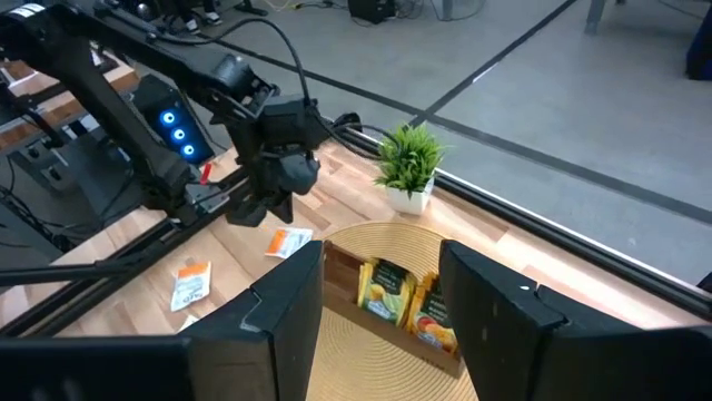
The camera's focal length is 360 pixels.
How much farther into the scene does the surface at [527, 40] lie than the surface at [320, 261]? In inches, please. Just the number.
Answer: 103.7
How much farther into the scene does the surface at [333, 230] lie than the surface at [441, 374]? In inches, please. Just the number.
Answer: 7.9
How much farther into the scene does the surface at [171, 245] lie than the surface at [96, 31]? In inches, please. Just the number.
Answer: 9.7
distance from camera to the surface at [60, 31]? In inches, please. Just the number.
Answer: 17.6
What is the distance between the surface at [333, 230] and the surface at [96, 31], measured point to point? In inches, please. Just the number.
Answer: 17.2
